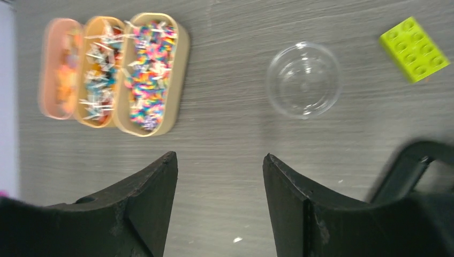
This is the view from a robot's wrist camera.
**Question:** depth of the yellow-green toy brick at (x=407, y=43)
a. 16 inches
b. 10 inches
**Answer:** b. 10 inches

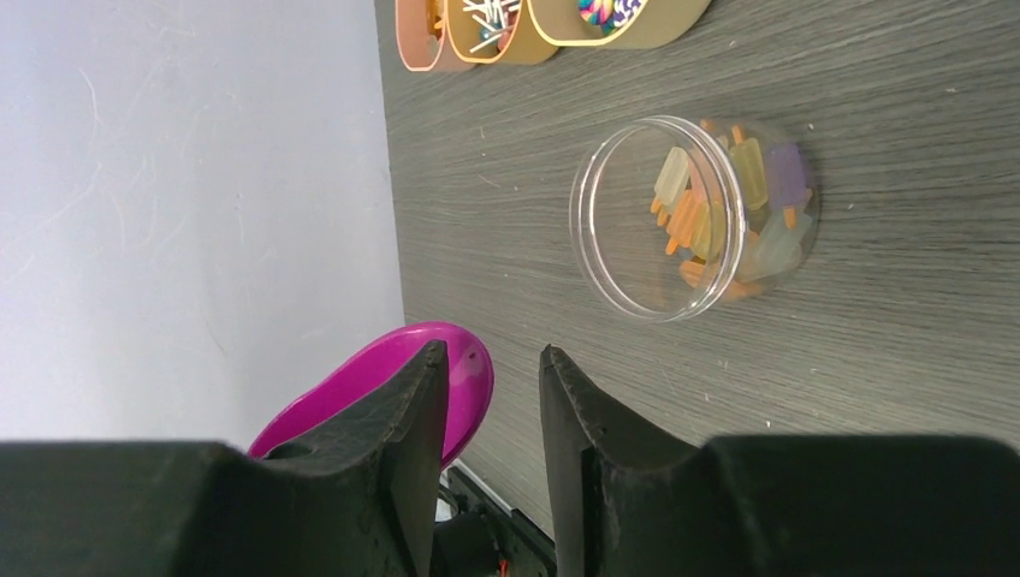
**Question:** depth of the jar at (x=664, y=261)
a. 9 inches
b. 7 inches
**Answer:** a. 9 inches

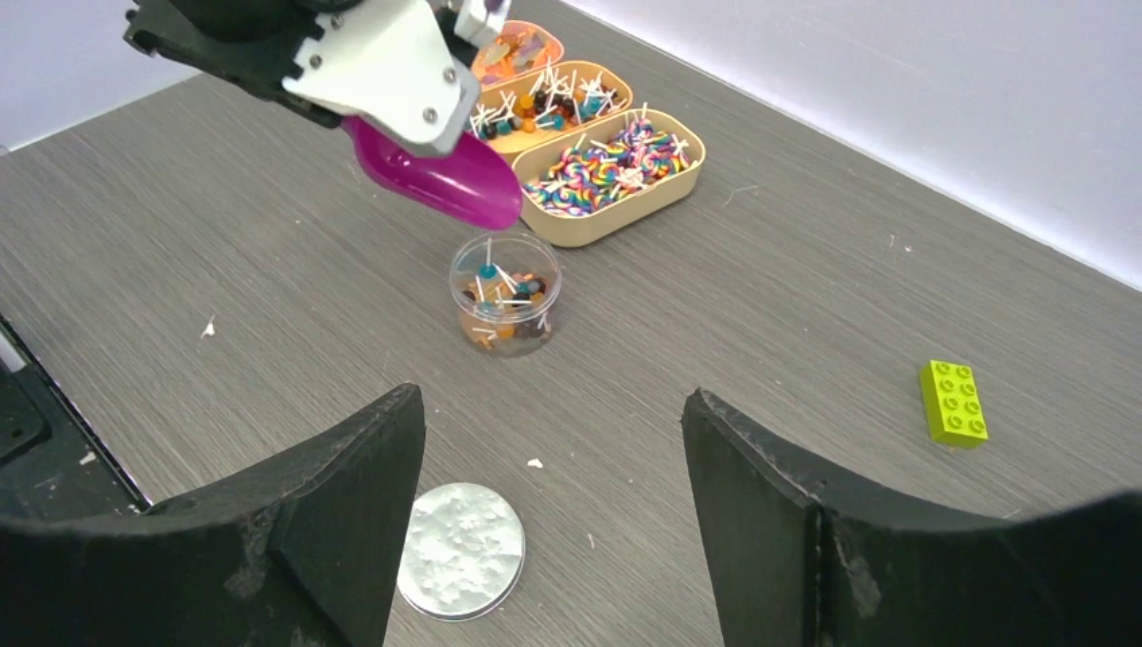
**Question:** depth of the yellow-green toy brick at (x=958, y=427)
a. 17 inches
b. 31 inches
**Answer:** a. 17 inches

